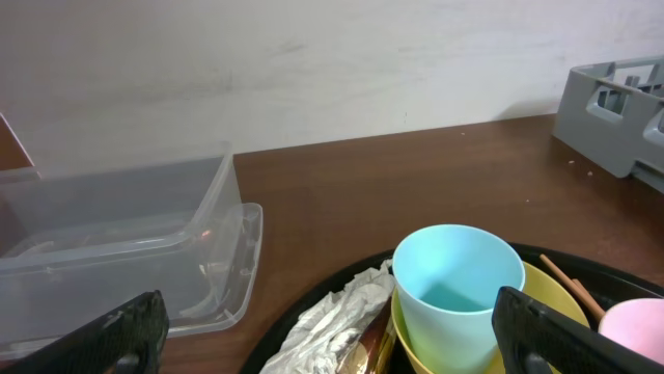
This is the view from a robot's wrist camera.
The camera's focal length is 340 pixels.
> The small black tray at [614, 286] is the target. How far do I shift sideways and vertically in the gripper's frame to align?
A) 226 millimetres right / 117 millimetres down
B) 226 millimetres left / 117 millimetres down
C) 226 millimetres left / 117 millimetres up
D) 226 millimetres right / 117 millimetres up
A)
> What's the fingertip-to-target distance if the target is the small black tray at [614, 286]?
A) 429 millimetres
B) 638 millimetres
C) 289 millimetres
C)
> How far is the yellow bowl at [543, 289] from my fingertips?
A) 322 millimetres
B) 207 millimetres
B)
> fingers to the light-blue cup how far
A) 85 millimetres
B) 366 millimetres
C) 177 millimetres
C)
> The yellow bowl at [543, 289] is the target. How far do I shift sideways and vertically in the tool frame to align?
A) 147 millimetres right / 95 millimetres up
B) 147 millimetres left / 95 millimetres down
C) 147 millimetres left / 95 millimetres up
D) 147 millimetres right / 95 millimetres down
D)
